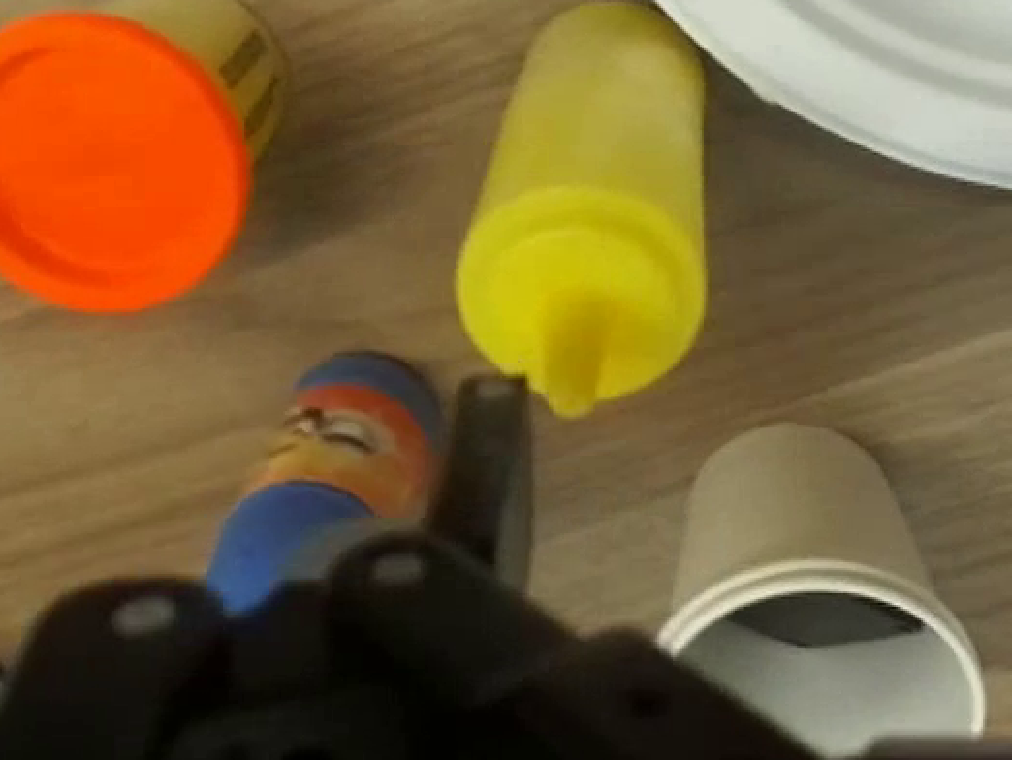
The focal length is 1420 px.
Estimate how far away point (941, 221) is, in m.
0.288
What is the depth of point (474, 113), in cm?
28.3
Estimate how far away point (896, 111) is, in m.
0.259
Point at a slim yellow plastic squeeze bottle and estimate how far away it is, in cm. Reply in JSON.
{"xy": [586, 284], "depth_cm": 19.3}
